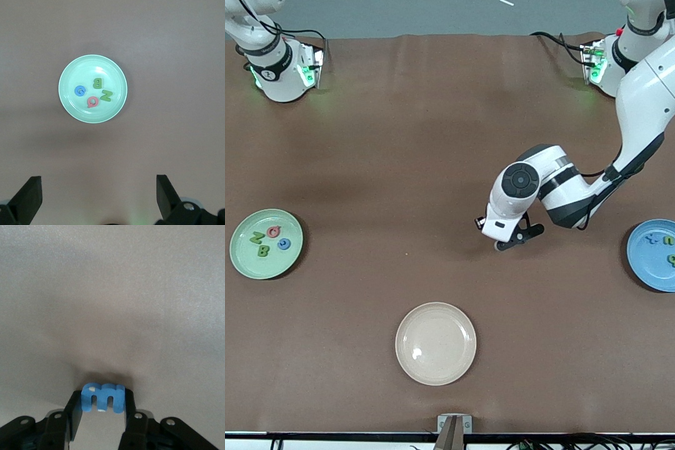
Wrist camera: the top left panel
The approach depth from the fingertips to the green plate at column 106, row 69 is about 17in.
